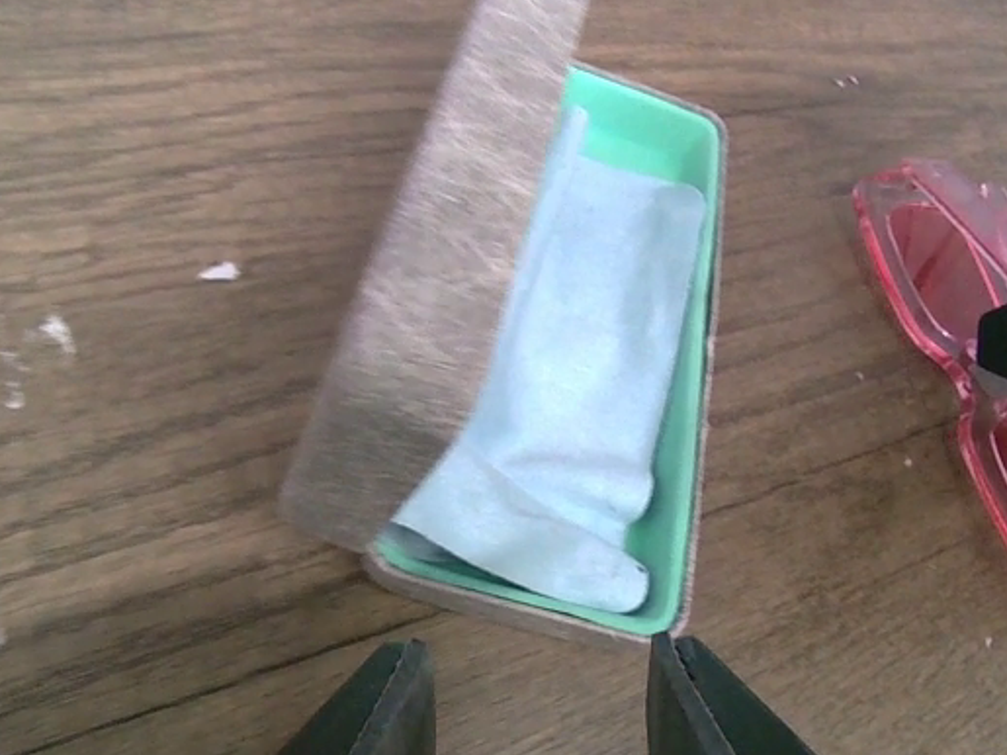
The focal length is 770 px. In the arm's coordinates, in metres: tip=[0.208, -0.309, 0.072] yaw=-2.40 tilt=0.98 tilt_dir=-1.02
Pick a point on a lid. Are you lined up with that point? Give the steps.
Lid: at (405, 374)
Going straight down, the gripper lands at: (452, 741)
Error right in the image ≈ -0.022 m
Error up in the image ≈ 0.029 m
Image right, in the arm's axes = (cos(yaw), sin(yaw)) = (cos(-2.40), sin(-2.40)) = (-0.737, -0.675)
Image up, in the arm's axes = (-sin(yaw), cos(yaw)) = (0.675, -0.737)
Move = error right × image right + error up × image up = -0.022 × (-0.737, -0.675) + 0.029 × (0.675, -0.737) = (0.036, -0.007) m
Goal = tip + move = (0.208, -0.309) + (0.036, -0.007) = (0.244, -0.316) m
Length of the move = √(0.036² + (-0.007)²) = 0.037 m
Lined up (within 0.02 m)? 0.037 ≥ 0.02, so no
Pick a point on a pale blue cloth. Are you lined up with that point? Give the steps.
Pale blue cloth: at (536, 495)
Going straight down, the gripper lands at: (452, 741)
Error right in the image ≈ 0.013 m
Error up in the image ≈ 0.047 m
Image right, in the arm's axes = (cos(yaw), sin(yaw)) = (cos(-2.40), sin(-2.40)) = (-0.737, -0.675)
Image up, in the arm's axes = (-sin(yaw), cos(yaw)) = (0.675, -0.737)
Move = error right × image right + error up × image up = 0.013 × (-0.737, -0.675) + 0.047 × (0.675, -0.737) = (0.022, -0.043) m
Goal = tip + move = (0.208, -0.309) + (0.022, -0.043) = (0.230, -0.352) m
Length of the move = √(0.022² + (-0.043)²) = 0.048 m
Lined up (within 0.02 m)? 0.048 ≥ 0.02, so no
